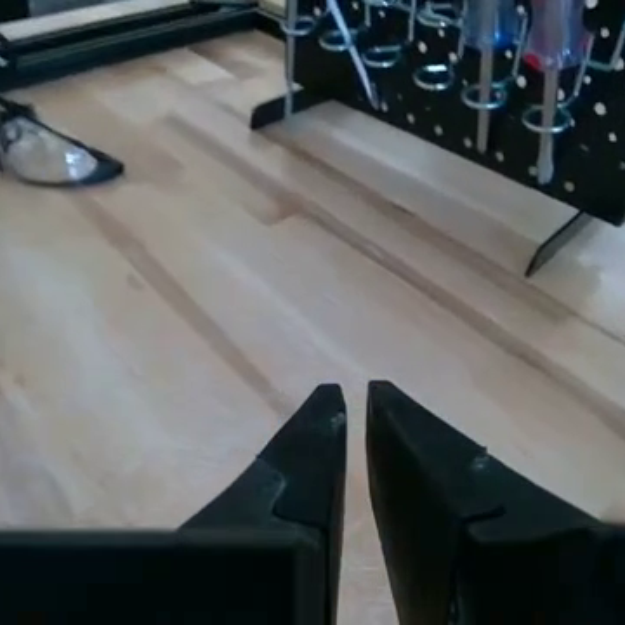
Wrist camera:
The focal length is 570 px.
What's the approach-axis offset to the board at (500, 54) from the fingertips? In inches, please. 10.1 in.
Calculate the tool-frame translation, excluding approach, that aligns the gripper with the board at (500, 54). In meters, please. 0.100 m right, then 0.080 m up.
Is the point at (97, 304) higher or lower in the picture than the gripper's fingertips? Higher.
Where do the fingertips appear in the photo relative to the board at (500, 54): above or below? Below.
